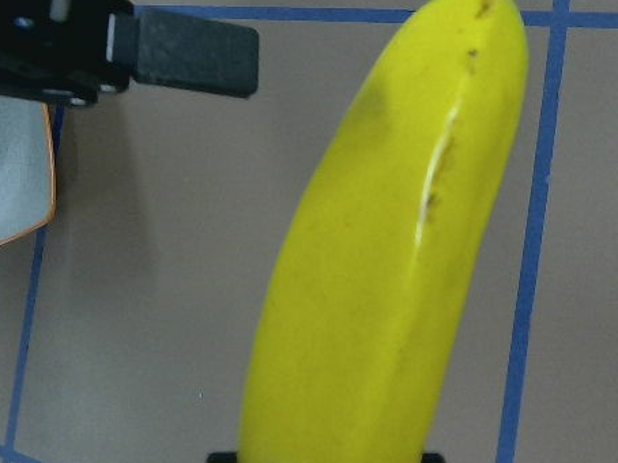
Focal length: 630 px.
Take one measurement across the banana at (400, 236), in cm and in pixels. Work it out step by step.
Real size ≈ 3.9 cm
Edges: (299, 207), (475, 258)
Size in the image = sqrt((475 - 299)^2 + (258 - 207)^2) = 183 px
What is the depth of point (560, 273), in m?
0.39
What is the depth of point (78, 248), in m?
0.55
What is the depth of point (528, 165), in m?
0.40
